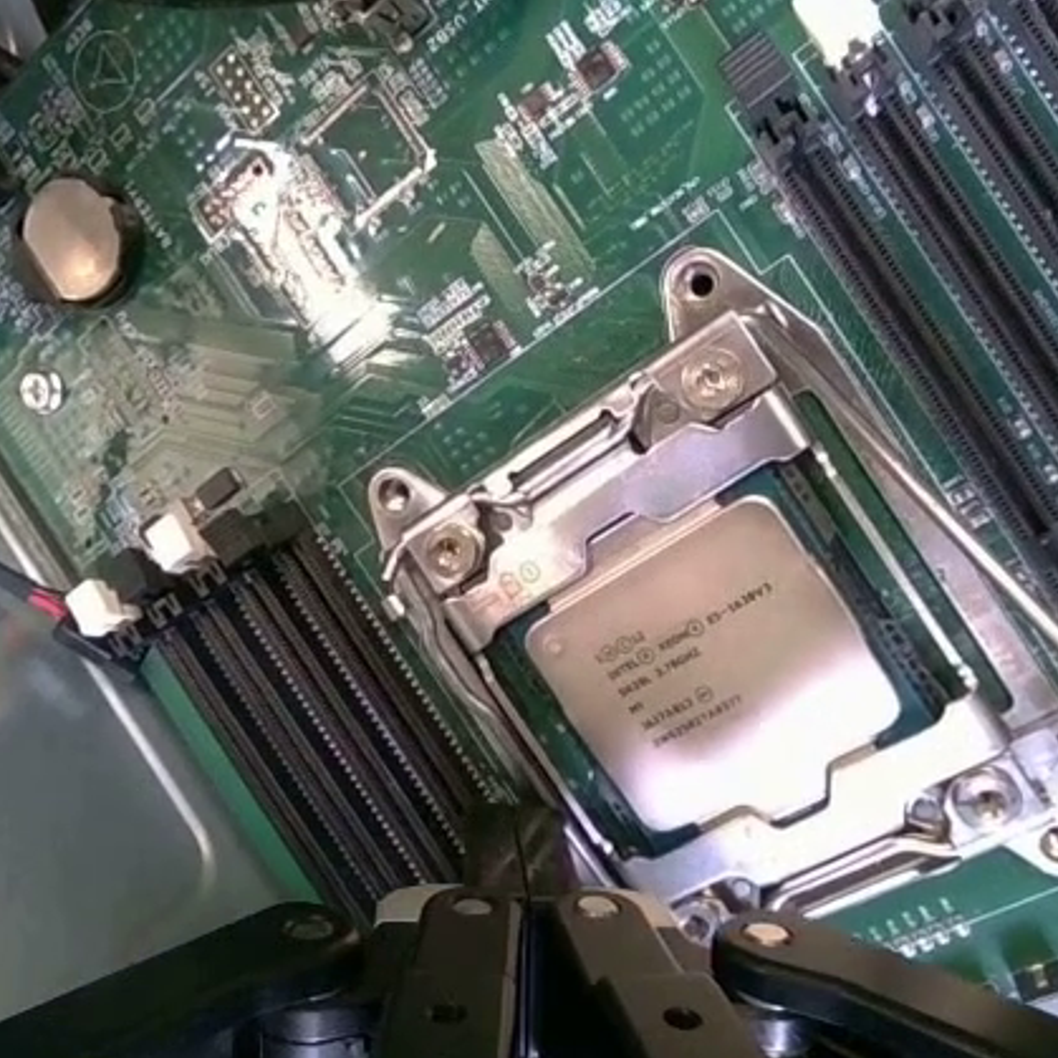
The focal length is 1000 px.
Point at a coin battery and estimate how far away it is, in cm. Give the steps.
Location: (71, 238)
Edge pixels: (71, 178), (71, 301)
Size in pixels = 301 − 178 = 123 px
True size ≈ 2.0 cm
Depth = focal length × true size ÷ size in pixels = 1000 × 2.0 ÷ 123 = 16.3 cm
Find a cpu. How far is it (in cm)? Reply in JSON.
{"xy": [720, 665], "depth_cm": 14.2}
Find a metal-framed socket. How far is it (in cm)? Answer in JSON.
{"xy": [690, 385], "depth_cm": 13.7}
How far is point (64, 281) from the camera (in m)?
0.168
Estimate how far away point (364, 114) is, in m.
0.150
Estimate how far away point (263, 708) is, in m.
0.175
